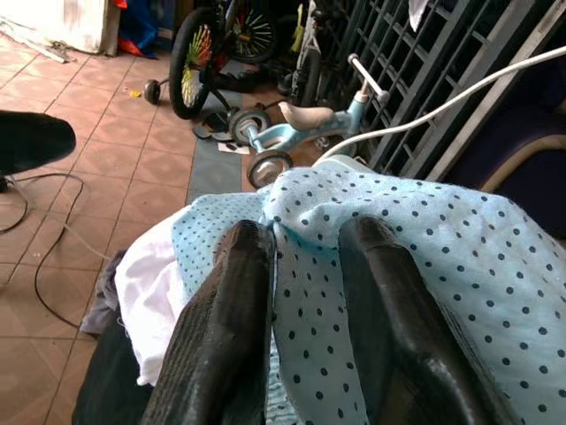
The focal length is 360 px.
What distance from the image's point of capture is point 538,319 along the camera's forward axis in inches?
3.58

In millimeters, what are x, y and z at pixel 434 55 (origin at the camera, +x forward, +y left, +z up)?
(1084, -462, 468)

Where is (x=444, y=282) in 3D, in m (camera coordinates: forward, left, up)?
(0.102, -0.046, -0.021)

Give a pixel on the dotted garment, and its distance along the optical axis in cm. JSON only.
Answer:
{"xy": [424, 240], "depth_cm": 10.0}

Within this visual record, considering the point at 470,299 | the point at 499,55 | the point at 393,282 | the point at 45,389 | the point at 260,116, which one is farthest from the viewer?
the point at 260,116

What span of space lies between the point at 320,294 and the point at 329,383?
0.077 ft

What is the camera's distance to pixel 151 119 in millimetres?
1391

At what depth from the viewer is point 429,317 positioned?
0.199 feet

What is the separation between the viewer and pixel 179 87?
125.5 centimetres

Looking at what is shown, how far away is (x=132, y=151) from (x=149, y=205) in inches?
10.46

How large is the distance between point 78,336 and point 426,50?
130.9cm

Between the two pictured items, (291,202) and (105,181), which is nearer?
(291,202)

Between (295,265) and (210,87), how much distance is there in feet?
4.735

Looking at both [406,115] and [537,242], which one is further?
[406,115]

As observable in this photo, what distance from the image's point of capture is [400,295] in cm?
6.4

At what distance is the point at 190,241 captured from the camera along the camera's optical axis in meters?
0.225

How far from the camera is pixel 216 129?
141.7cm

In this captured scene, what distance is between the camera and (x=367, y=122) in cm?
148.0
